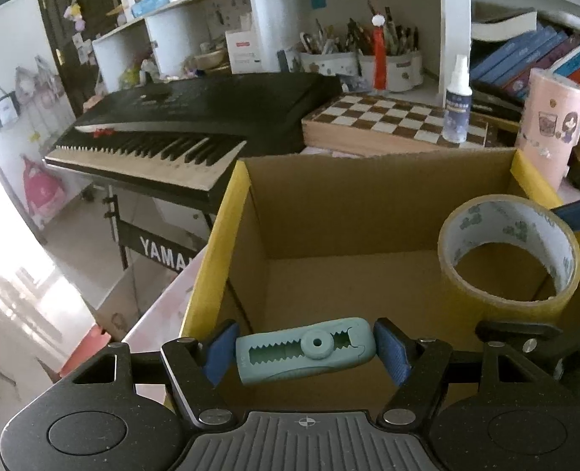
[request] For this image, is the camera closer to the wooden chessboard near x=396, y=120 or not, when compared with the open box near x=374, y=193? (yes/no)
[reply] no
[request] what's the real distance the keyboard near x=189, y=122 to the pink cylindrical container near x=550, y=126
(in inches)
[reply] ~23.4 in
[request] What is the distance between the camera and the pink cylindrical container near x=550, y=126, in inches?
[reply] ~10.6 in
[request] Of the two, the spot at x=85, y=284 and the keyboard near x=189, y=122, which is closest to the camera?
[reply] the keyboard near x=189, y=122
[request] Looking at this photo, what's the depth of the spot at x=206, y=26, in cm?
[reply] ~86.8 cm
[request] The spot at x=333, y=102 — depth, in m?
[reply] ~0.503 m
